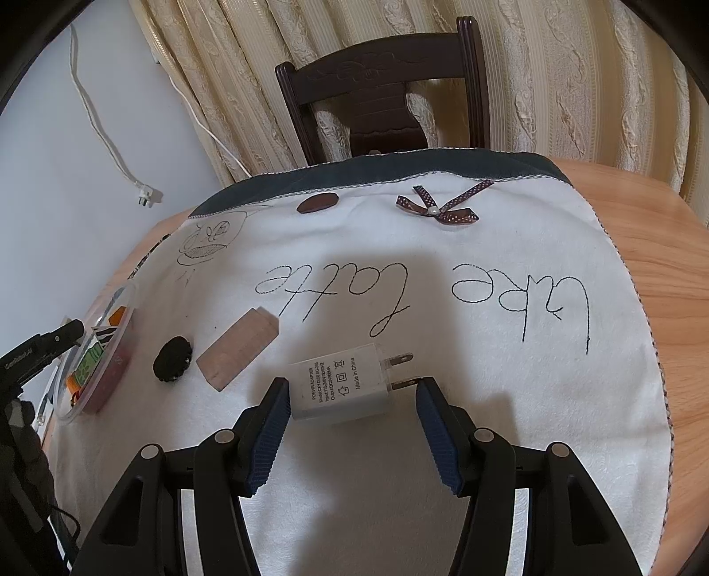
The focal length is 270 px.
pixel (x=218, y=227) depth value: 0.341m
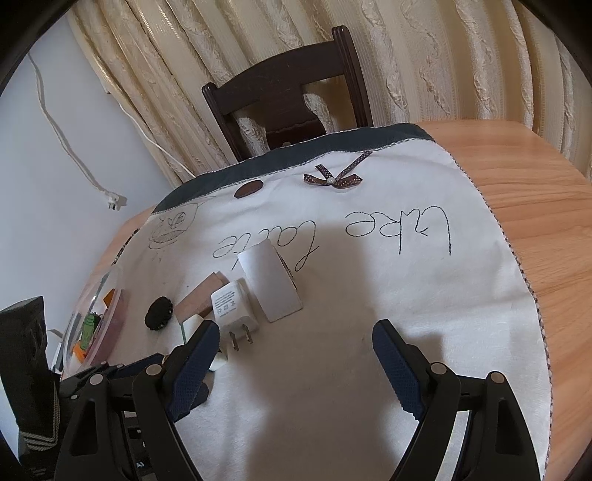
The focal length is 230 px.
pixel (x=230, y=160) depth value: 0.633m
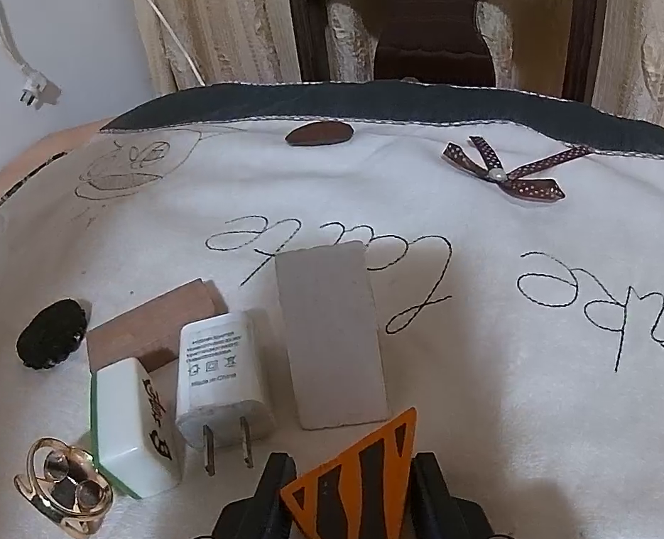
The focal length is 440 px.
pixel (x=444, y=430) depth value: 0.125m
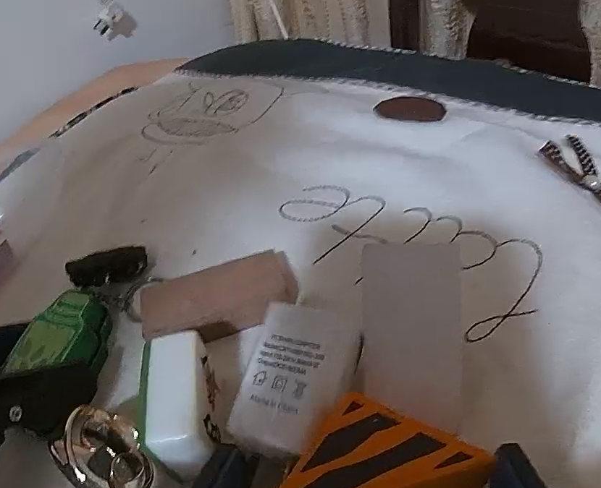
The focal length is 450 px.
pixel (x=450, y=195) depth value: 0.209m
